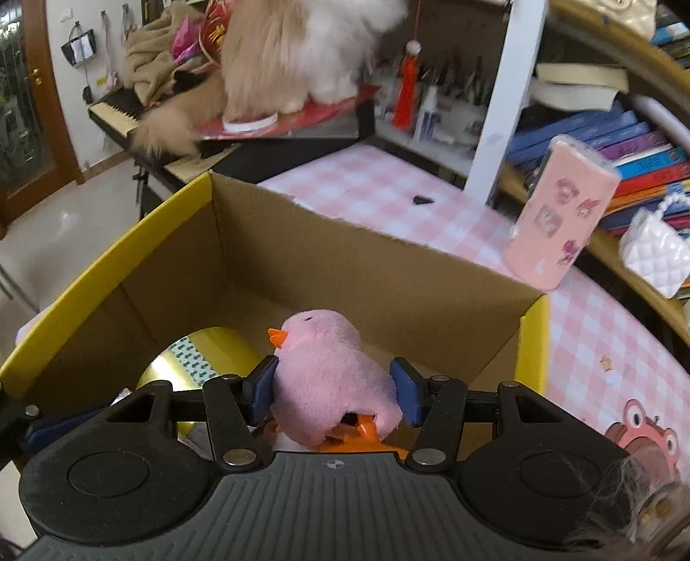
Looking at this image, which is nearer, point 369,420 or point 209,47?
point 369,420

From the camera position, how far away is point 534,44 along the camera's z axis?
23.9 cm

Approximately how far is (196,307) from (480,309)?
21.5 cm

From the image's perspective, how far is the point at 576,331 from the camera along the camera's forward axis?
11.12 inches

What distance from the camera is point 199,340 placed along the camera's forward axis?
0.525 feet

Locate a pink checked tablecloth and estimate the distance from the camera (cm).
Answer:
[388,190], 41.7 cm

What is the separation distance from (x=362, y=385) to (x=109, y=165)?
2.575 metres

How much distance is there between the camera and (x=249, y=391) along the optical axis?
99 mm

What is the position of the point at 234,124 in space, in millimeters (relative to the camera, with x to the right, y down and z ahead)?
(-143, -234, 412)

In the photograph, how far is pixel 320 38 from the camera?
346 mm

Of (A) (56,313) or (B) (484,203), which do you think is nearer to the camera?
(A) (56,313)

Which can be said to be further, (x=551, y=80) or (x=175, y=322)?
(x=551, y=80)

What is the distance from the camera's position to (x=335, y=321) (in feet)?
0.462

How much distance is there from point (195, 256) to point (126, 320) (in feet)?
0.238

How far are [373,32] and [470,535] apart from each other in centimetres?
49.9

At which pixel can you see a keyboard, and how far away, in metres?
(121, 106), 0.650 metres

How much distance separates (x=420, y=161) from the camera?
49.8cm

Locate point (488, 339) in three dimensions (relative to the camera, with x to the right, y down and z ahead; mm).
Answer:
(100, 34, 188)

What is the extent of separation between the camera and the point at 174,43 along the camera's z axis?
63.0 cm
